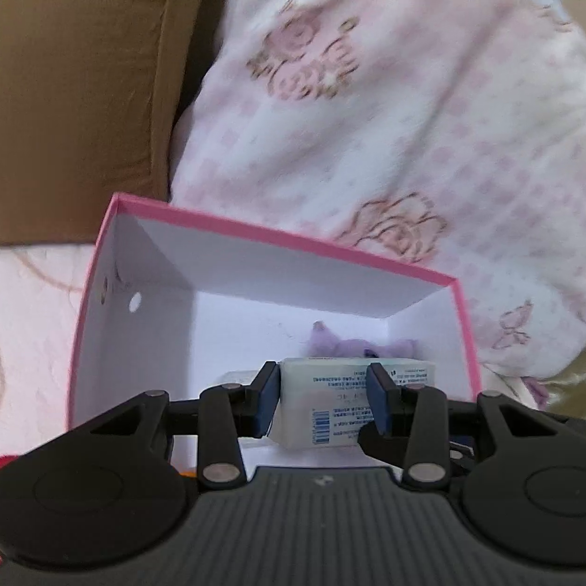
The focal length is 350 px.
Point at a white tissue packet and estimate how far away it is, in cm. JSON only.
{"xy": [332, 413], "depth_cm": 15.3}
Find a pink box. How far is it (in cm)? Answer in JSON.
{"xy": [280, 237], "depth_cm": 20.7}
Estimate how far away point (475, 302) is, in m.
0.328
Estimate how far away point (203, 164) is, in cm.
22.9
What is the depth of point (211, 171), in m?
0.229
